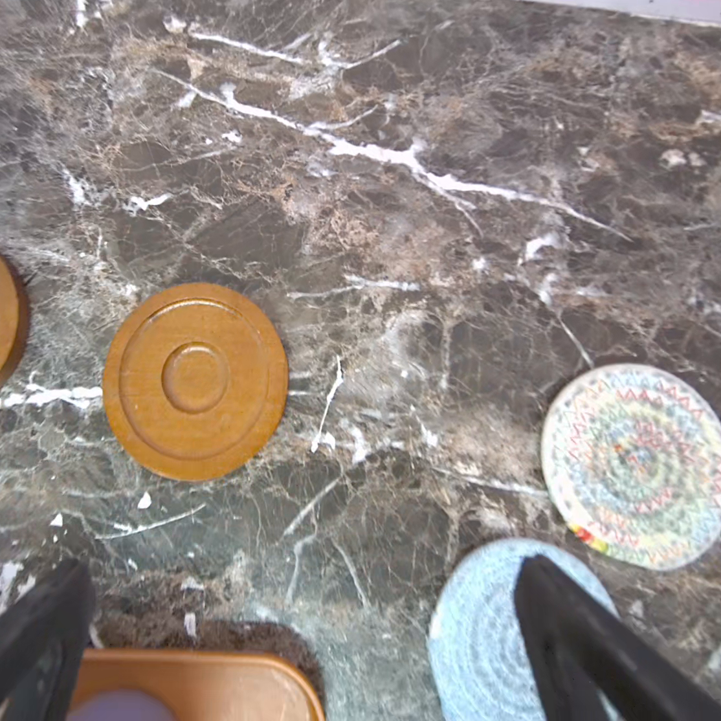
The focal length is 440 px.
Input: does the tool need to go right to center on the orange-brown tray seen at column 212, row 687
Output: nope
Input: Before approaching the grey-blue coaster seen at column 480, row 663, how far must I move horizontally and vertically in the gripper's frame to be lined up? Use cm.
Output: Go 9.8 centimetres to the right and 16.6 centimetres down.
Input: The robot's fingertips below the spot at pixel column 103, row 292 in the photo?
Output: Yep.
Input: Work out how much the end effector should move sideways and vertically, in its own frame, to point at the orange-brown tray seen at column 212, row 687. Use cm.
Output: In the gripper frame, pointing the fingers straight at the orange-brown tray seen at column 212, row 687 calls for a shift of 4.6 centimetres to the left and 18.0 centimetres down.
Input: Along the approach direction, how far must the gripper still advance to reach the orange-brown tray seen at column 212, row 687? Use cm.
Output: About 7.0 centimetres, forward only.
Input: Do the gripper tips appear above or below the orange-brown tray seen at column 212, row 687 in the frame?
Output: In the frame, the gripper tips are above the orange-brown tray seen at column 212, row 687.
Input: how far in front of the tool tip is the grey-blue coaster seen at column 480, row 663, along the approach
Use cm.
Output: About 7.2 centimetres.
